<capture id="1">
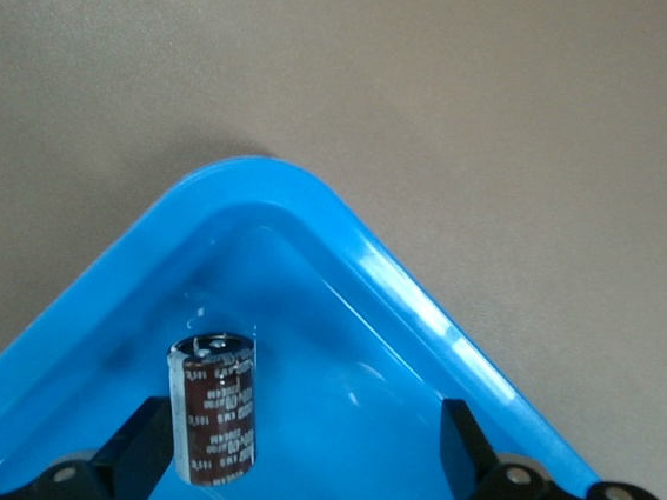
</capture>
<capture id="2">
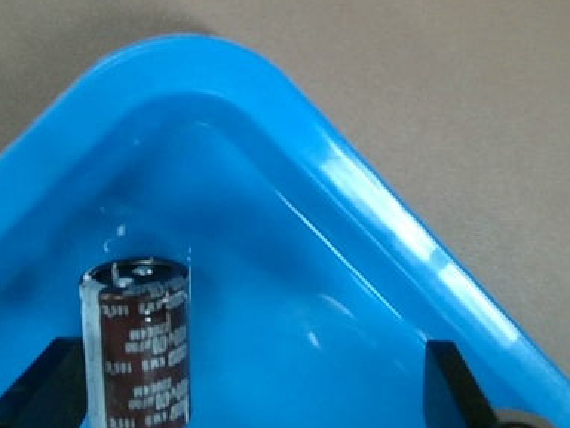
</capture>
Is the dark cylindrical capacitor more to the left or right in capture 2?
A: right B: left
B
